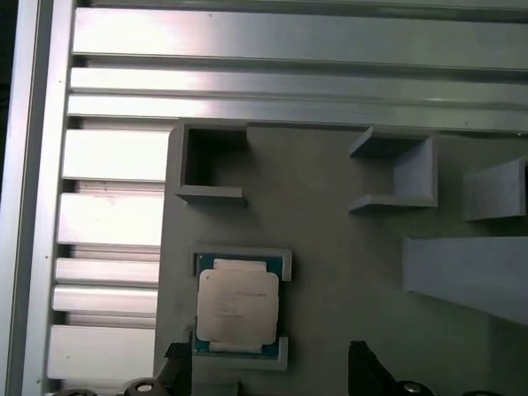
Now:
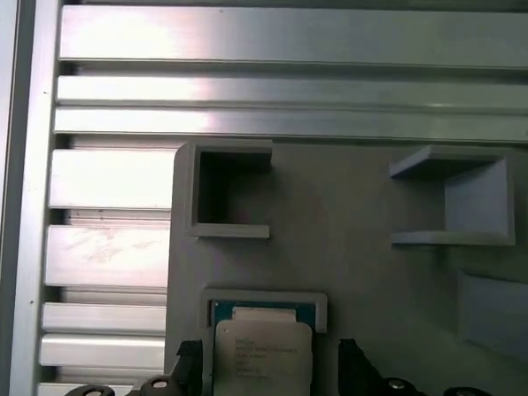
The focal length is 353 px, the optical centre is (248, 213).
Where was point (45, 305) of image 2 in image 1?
[58, 260]
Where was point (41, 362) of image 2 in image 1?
[53, 308]
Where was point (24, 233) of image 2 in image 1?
[40, 199]
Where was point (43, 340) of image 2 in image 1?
[56, 289]
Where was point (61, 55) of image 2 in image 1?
[74, 50]
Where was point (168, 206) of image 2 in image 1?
[163, 178]
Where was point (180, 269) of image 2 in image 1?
[171, 230]
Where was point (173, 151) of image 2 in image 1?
[168, 132]
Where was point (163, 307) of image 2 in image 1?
[157, 262]
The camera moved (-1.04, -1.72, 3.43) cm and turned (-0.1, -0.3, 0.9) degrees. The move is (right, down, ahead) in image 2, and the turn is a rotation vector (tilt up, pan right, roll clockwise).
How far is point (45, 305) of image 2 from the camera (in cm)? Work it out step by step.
Same point in image 1: (58, 260)
Lens distortion: small
Without the rotation = (58, 260) rotated by (0.1, 0.3, -0.9) degrees = (61, 262)
Parallax in y = 262 - 305 = -43 px
Pixels from centre = 262 - 213 = 49 px
Depth = (focal length · move down - pixels from centre · move ahead) / parallax = (353 · (-1.72) - 49 · 3.43) / (-43) = (-607.16 - 168.07) / (-43) = -775.23 / (-43) = 18.0 cm
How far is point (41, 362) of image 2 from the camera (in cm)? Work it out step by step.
Same point in image 1: (53, 308)
Lens distortion: small
Without the rotation = (53, 308) rotated by (0.1, 0.3, -0.9) degrees = (57, 310)
Parallax in y = 310 - 362 = -52 px
Pixels from centre = 310 - 213 = 97 px
Depth = (focal length · move down - pixels from centre · move ahead) / parallax = (353 · (-1.72) - 97 · 3.43) / (-52) = (-607.16 - 332.71) / (-52) = -939.87 / (-52) = 18.1 cm
